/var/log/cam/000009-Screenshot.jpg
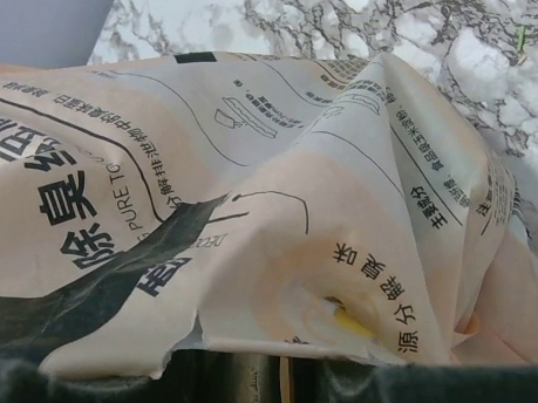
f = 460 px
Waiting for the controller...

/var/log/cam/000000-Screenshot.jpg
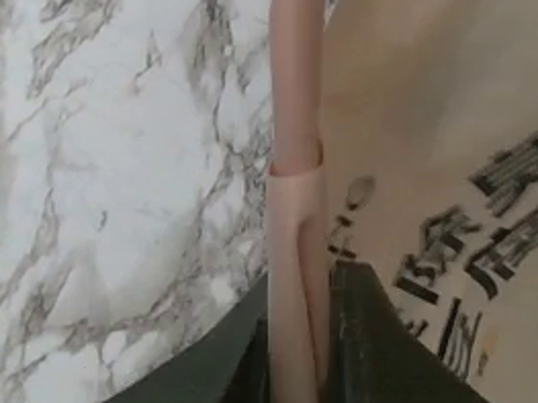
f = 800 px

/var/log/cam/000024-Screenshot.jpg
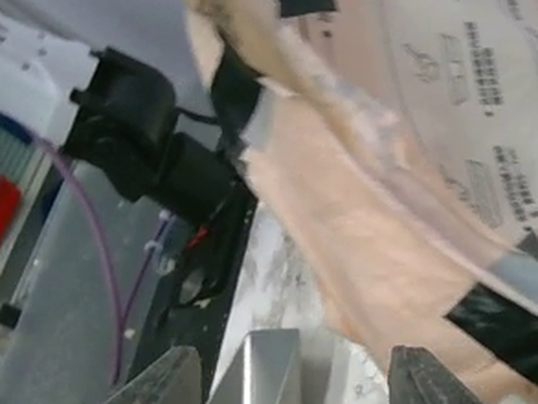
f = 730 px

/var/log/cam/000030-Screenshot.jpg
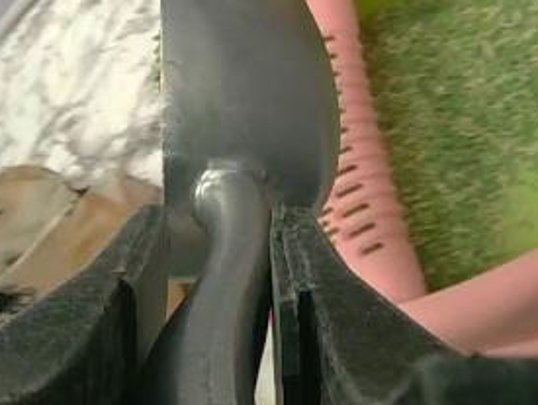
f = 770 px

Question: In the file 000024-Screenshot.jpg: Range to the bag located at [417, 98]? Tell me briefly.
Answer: Roughly 21.1 centimeters from the viewpoint.

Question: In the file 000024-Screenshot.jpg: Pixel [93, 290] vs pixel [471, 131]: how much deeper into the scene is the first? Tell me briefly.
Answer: By about 57.5 centimeters.

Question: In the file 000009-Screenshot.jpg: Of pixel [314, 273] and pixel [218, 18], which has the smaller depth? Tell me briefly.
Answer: The nearer one is pixel [314, 273].

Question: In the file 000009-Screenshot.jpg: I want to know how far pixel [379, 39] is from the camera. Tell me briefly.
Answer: Estimated at 25.9 centimeters.

